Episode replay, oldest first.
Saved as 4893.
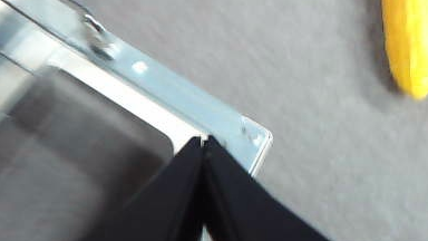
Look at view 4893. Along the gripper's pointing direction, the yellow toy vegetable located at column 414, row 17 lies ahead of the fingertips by 0.26 metres.
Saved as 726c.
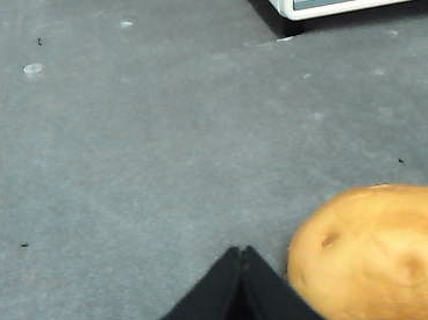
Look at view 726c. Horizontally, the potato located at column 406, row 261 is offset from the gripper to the right.
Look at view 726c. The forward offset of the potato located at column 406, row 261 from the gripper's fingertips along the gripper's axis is 0.07 metres.
